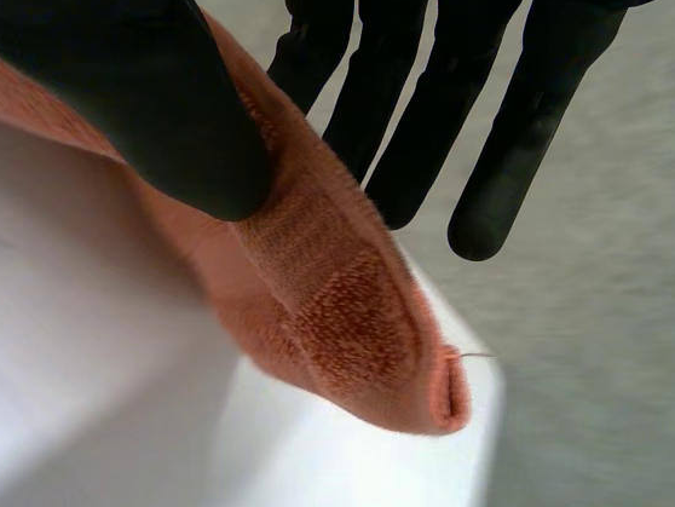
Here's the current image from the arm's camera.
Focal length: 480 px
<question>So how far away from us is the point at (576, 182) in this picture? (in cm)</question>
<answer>60.3 centimeters</answer>
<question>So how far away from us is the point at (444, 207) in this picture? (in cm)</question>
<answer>68.6 centimeters</answer>
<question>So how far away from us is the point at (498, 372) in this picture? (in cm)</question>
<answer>70.7 centimeters</answer>
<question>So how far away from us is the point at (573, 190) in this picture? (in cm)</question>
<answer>60.6 centimeters</answer>
